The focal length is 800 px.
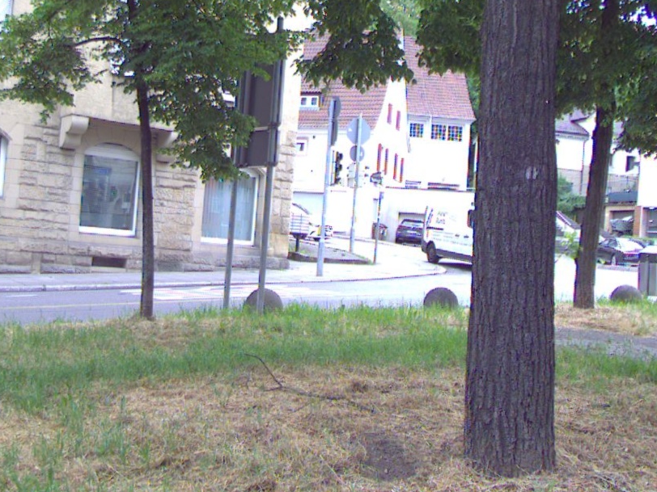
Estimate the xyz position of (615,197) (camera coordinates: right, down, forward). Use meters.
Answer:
(19.91, -3.32, 60.27)

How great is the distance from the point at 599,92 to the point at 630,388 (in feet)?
20.9

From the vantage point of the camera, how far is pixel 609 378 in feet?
21.5

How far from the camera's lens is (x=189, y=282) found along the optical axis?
16.6 metres

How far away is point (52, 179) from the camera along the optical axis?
57.8 ft

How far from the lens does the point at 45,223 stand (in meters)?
17.6

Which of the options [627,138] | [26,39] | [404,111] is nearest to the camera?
[26,39]

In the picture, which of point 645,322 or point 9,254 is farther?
point 9,254

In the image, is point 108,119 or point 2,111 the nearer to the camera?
point 2,111

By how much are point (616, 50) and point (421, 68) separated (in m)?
6.20

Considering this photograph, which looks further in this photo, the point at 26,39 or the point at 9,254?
the point at 9,254

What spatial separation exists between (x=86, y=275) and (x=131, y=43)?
9.66 metres

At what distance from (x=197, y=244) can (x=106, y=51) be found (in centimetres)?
1256

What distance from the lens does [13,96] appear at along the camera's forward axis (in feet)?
24.6

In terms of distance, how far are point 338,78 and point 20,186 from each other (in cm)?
1297

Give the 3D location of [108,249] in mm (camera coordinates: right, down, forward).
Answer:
(-5249, 72, 18499)

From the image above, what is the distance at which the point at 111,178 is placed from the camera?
1912cm

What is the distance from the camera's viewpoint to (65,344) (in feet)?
21.3

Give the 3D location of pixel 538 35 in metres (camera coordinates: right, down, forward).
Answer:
(1.05, -1.04, 4.27)

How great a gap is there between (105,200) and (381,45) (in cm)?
1442

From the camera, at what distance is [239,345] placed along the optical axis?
645 centimetres

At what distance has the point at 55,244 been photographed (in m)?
17.7

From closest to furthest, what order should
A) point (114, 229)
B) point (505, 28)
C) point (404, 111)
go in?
point (505, 28) < point (114, 229) < point (404, 111)
